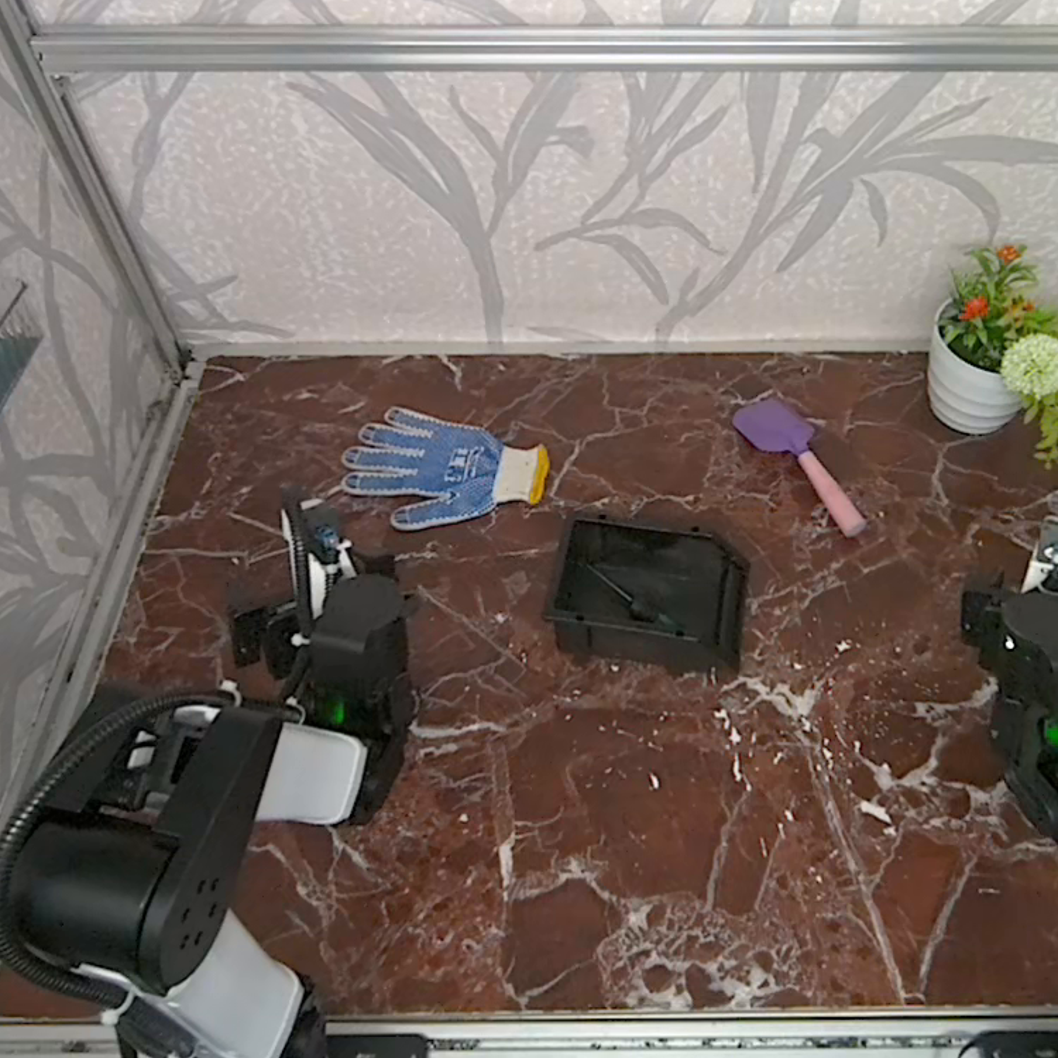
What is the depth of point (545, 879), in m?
0.852
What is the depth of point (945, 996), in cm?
79.7
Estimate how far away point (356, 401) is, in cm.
119.3
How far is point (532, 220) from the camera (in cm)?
114.3
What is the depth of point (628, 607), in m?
0.999
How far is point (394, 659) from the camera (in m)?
0.746
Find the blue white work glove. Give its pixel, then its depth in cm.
(452, 473), 111.7 cm
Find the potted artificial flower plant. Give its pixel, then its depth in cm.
(1005, 354), 103.8 cm
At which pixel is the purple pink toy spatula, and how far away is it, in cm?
(766, 421), 116.9 cm
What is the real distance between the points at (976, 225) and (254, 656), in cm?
86.7
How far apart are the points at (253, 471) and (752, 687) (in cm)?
58.3
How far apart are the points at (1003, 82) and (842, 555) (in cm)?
49.5
